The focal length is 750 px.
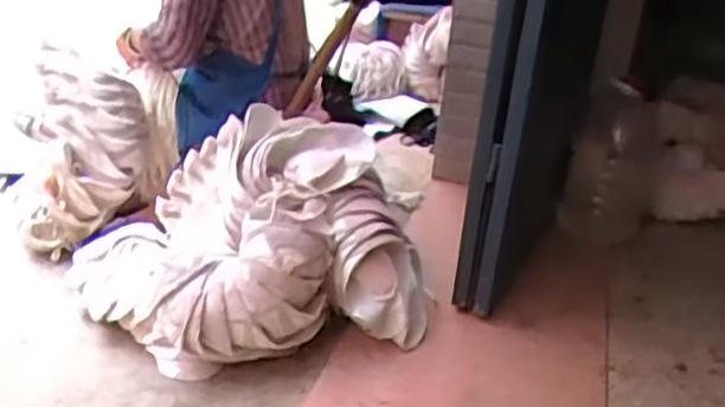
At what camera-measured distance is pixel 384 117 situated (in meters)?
2.942

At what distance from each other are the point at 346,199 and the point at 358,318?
24.7 centimetres

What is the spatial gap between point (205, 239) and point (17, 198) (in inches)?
26.43

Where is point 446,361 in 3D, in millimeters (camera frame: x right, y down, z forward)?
(164, 311, 1477)

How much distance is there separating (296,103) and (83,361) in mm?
873

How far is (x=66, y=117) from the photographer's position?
166.3 cm

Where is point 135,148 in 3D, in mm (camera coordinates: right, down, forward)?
(-523, -127, 1731)

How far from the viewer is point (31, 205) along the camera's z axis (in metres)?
1.777

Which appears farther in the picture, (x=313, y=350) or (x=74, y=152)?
(x=74, y=152)

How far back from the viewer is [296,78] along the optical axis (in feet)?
6.389

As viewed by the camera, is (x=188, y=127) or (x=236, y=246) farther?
(x=188, y=127)

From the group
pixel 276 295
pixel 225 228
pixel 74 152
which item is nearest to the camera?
pixel 276 295

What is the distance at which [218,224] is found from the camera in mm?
1486

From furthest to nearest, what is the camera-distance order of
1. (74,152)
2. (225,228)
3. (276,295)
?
1. (74,152)
2. (225,228)
3. (276,295)

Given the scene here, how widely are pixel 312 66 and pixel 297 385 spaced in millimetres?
872

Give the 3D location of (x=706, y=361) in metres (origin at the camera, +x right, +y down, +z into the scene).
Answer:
(0.700, 0.322, 1.527)

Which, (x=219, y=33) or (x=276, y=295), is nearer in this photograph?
(x=276, y=295)

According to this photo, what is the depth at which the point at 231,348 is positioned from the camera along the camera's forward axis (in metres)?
1.380

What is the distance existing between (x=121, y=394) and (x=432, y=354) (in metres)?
0.596

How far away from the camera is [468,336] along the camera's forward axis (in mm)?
1573

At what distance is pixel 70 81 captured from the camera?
1.690 metres

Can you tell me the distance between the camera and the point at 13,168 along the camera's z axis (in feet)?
7.004

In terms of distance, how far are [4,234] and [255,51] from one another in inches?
29.33
